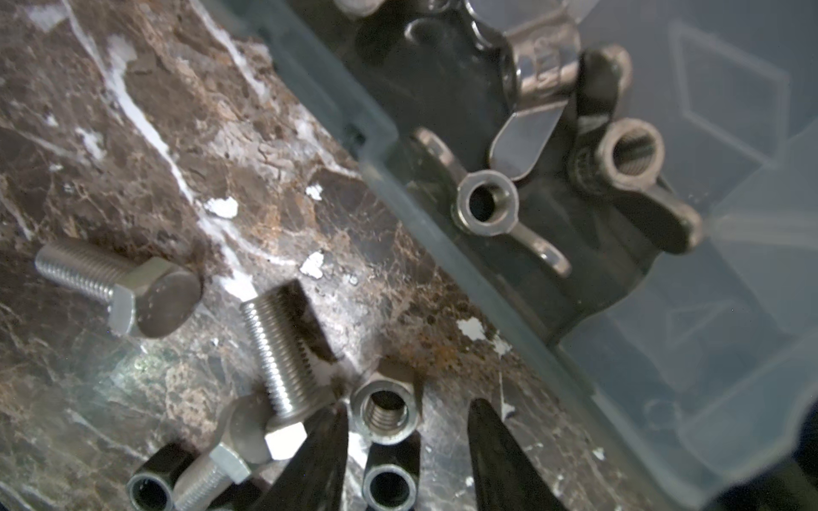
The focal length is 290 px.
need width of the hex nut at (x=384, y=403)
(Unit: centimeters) Around 2.4 cm.
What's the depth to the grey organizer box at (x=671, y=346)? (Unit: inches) Around 4.0 in.
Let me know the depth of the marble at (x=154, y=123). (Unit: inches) Around 4.1 in.
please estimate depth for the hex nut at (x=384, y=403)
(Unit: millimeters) Around 113 mm.
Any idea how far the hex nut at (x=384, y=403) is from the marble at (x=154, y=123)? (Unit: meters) Around 0.130 m.
